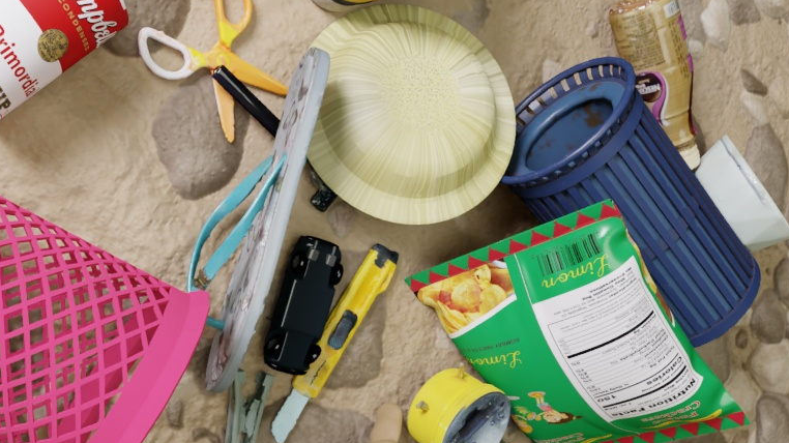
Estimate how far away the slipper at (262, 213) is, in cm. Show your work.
Edge pixels: (319, 48), (206, 389)
True size parallel to the image plane ≈ 26.3 cm
Size in pixels = √((319 − 206)² + (389 − 48)²) = 359 px
Focal length ≈ 950 px
Depth = focal length × true size ÷ size in pixels = 950 × 26.3 ÷ 359 = 69.6 cm
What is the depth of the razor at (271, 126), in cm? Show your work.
Edge pixels: (220, 65), (330, 206)
True size parallel to the image plane ≈ 13.9 cm
Size in pixels = √((330 − 220)² + (206 − 65)²) = 179 px
Depth = focal length × true size ÷ size in pixels = 950 × 13.9 ÷ 179 = 73.8 cm
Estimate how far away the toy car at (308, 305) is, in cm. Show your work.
Edge pixels: (322, 239), (283, 372)
True size parallel to the image plane ≈ 11.3 cm
Size in pixels = √((322 − 283)² + (372 − 239)²) = 139 px
Depth = focal length × true size ÷ size in pixels = 950 × 11.3 ÷ 139 = 77.2 cm
